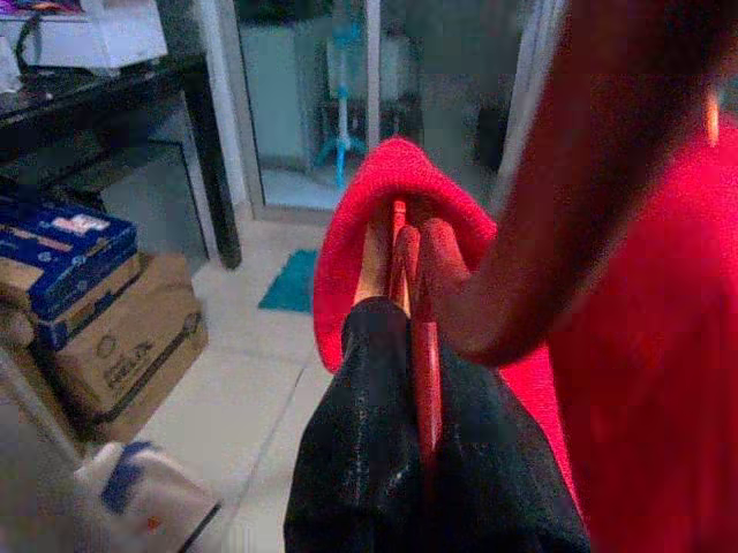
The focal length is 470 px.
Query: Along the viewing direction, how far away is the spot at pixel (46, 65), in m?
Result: approximately 0.905 m
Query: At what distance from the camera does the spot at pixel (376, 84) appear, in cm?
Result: approximately 130.4 cm
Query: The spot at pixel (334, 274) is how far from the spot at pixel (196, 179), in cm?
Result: approximately 128.6 cm
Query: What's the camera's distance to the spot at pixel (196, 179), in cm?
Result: approximately 129.7 cm
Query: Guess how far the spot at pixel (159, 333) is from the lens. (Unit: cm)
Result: approximately 99.5 cm
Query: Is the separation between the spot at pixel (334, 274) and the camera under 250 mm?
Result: yes
